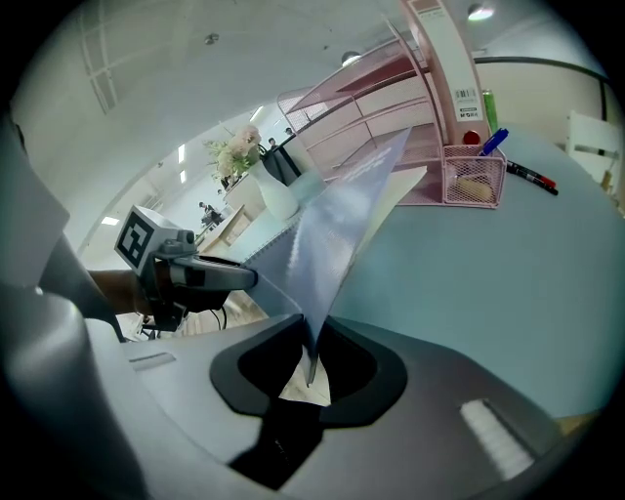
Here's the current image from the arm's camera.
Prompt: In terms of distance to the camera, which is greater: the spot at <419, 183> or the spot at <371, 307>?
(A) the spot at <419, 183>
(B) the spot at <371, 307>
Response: A

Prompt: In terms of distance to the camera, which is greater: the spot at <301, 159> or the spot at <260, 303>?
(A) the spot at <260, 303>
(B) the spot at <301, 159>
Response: B

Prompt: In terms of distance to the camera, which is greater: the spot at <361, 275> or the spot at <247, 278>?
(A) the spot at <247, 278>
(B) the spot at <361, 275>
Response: B

